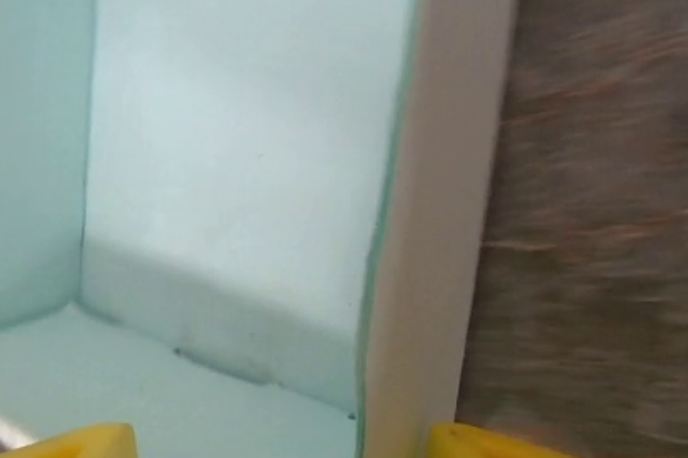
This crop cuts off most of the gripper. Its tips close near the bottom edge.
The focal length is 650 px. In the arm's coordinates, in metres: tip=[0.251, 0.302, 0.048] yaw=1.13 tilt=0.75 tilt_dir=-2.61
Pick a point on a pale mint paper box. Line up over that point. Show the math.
Pale mint paper box: pixel (122, 97)
Spot straight below the gripper: (386, 392)
Offset right in the picture ≈ -0.067 m
Offset up in the picture ≈ 0.058 m
Picture right, in the arm's axes = (cos(yaw), sin(yaw)) = (cos(1.13), sin(1.13)) = (0.427, 0.904)
Picture up, in the arm's axes = (-sin(yaw), cos(yaw)) = (-0.904, 0.427)
Move = offset right * picture right + offset up * picture up = -0.067 * (0.427, 0.904) + 0.058 * (-0.904, 0.427) = (-0.081, -0.036) m
Goal = tip + move = (0.251, 0.302) + (-0.081, -0.036) = (0.170, 0.266) m
Length of the move = sqrt((-0.081)^2 + (-0.036)^2) = 0.089 m
Lined up to begin with (within 0.02 m)? 0.089 >= 0.02, so no
